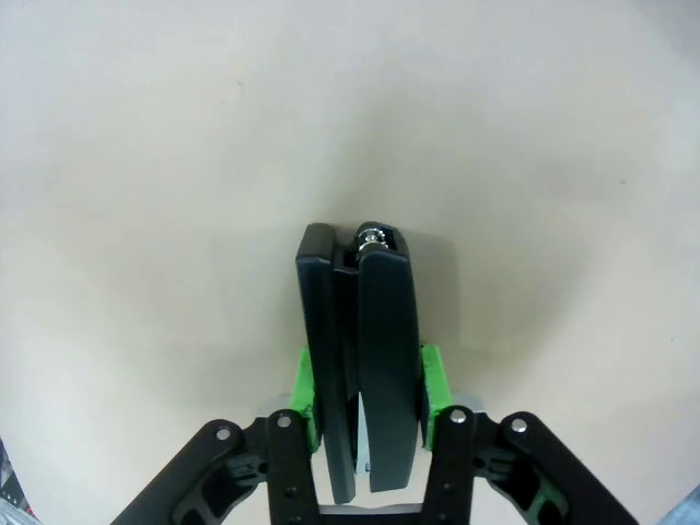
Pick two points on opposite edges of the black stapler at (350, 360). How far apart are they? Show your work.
Real size ≈ 3.4 cm
Edges: (312, 366), (419, 350)
Size in pixels = sqrt((419 - 312)^2 + (366 - 350)^2) = 108 px
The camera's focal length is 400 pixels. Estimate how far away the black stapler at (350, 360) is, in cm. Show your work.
Depth = focal length * real size / size in pixels = 400 * 3.4 / 108 = 12.6 cm
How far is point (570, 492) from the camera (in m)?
0.070
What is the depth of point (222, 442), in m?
0.094
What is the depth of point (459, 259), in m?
0.138
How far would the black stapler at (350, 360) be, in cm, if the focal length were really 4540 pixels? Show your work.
Depth = focal length * real size / size in pixels = 4540 * 3.4 / 108 = 142.9 cm
